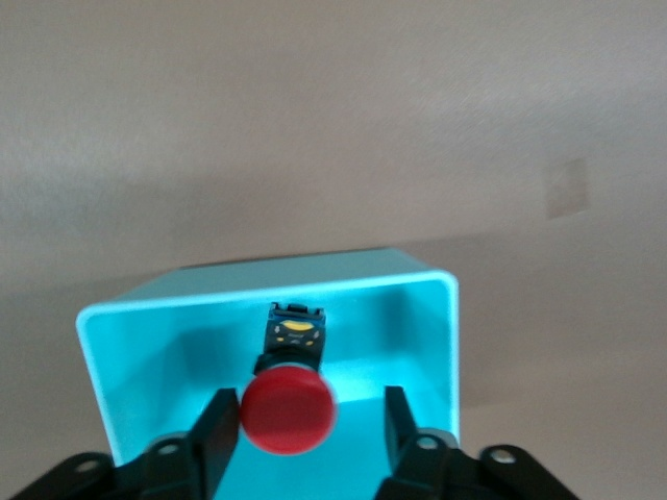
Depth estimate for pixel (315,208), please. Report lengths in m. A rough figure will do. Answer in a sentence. The camera is 0.21 m from pixel (315,208).
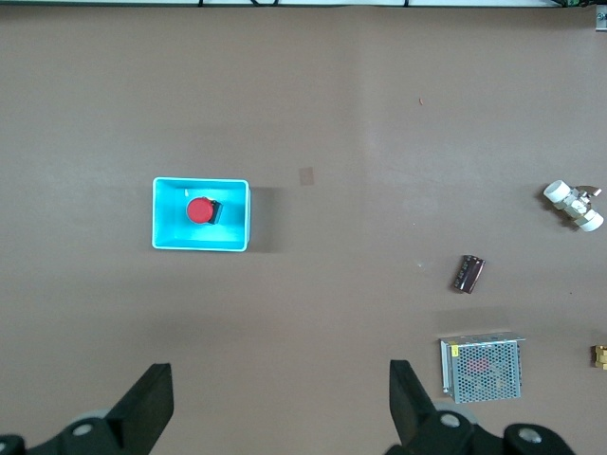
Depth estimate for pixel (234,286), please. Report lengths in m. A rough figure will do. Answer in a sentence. The camera is 0.63 m from pixel (234,286).
